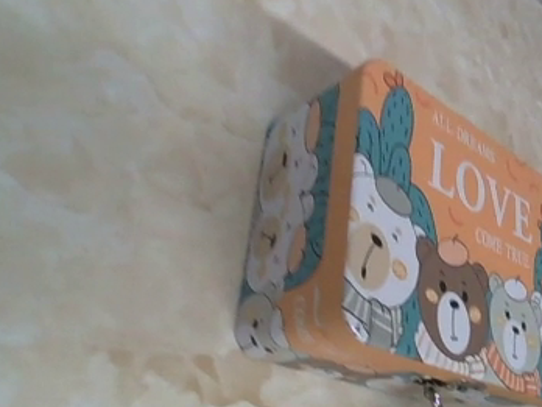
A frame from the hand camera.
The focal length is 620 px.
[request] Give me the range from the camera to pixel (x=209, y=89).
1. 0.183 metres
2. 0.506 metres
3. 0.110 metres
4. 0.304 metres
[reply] 4. 0.304 metres
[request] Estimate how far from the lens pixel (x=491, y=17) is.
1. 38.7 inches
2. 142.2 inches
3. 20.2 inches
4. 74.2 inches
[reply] 3. 20.2 inches
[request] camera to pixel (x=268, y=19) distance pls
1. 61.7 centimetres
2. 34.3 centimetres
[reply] 2. 34.3 centimetres
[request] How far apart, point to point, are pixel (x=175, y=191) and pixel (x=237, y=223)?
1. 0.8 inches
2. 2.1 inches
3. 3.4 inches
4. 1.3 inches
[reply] 4. 1.3 inches
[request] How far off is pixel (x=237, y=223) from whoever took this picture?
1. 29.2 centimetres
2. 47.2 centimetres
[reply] 1. 29.2 centimetres
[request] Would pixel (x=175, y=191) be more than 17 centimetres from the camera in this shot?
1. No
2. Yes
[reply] 2. Yes
